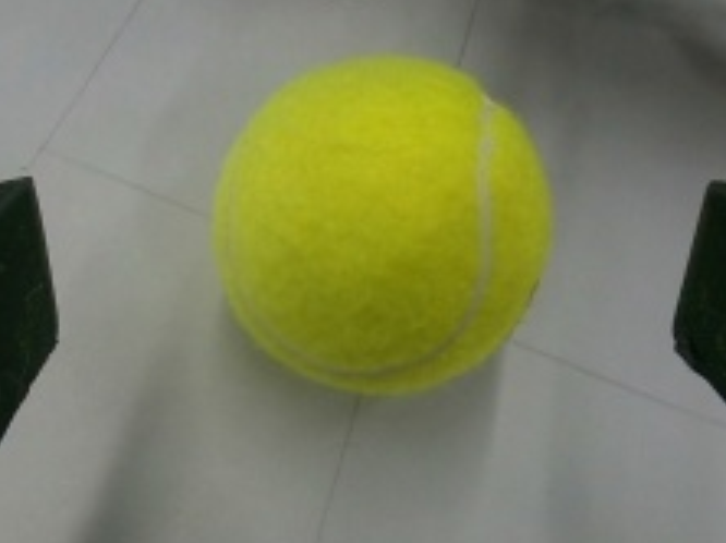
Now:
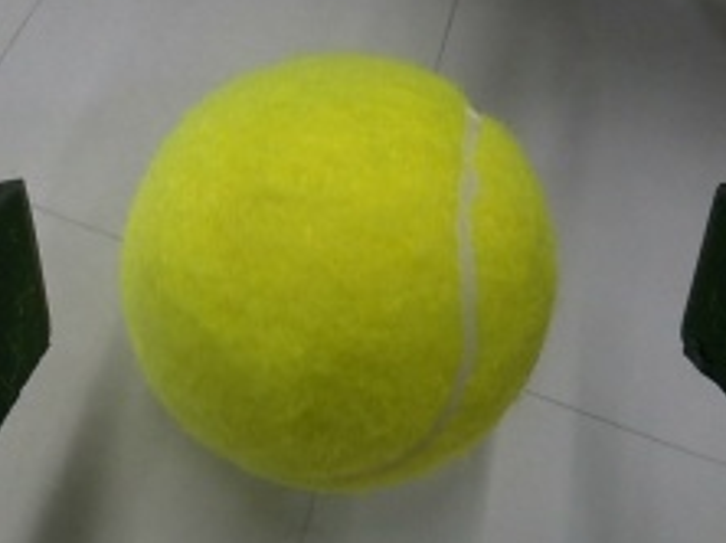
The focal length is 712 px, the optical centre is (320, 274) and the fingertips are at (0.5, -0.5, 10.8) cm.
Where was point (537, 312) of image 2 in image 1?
[538, 242]
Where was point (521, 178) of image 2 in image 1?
[525, 145]
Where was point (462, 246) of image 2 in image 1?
[482, 187]
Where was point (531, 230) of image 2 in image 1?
[532, 184]
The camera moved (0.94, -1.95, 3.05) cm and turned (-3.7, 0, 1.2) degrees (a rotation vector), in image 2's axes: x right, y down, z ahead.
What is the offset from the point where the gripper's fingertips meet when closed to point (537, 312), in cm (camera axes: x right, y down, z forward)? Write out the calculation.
Match in image 1: (538, 242)
Lens distortion: small
Corrected for the turn = (538, 242) rotated by (3.7, 0, -1.2) degrees = (538, 191)
Disparity in y = 191 - 312 = -121 px
Pixels from centre = 191 - 274 = -83 px
Depth = (focal length * move down - pixels from centre * move ahead) / disparity = (712 * (-1.95) - (-83) * 3.05) / (-121) = (-1388.4 - (-253.15)) / (-121) = -1135.25 / (-121) = 9.4 cm
Right of the camera = (x - centre x) * depth / focal length = (537 - 320) * 9.4 / 712 = 2.9 cm
Down from the camera = (y - centre y) * depth / focal length = (312 - 274) * 9.4 / 712 = 0.5 cm
From the fingertips = (right, down, depth) - fingertips = (2.9, 0.5, 9.4) - (0.5, -0.5, 10.8) = (2.4, 1.0, -1.4) cm
Between the fingers? maybe
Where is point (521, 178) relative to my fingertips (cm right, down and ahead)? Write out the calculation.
Match in image 1: (525, 145)
Lens distortion: small
Corrected for the turn = (525, 145) rotated by (3.7, 0, -1.2) degrees = (525, 93)
Disparity in y = 93 - 178 = -85 px
Pixels from centre = 93 - 274 = -181 px
Depth = (focal length * move down - pixels from centre * move ahead) / disparity = (712 * (-1.95) - (-181) * 3.05) / (-85) = (-1388.4 - (-552.05)) / (-85) = -836.35 / (-85) = 9.8 cm
Right of the camera = (x - centre x) * depth / focal length = (521 - 320) * 9.8 / 712 = 2.8 cm
Down from the camera = (y - centre y) * depth / focal length = (178 - 274) * 9.8 / 712 = -1.3 cm
From the fingertips = (right, down, depth) - fingertips = (2.8, -1.3, 9.8) - (0.5, -0.5, 10.8) = (2.3, -0.8, -1.0) cm
Between the fingers? maybe
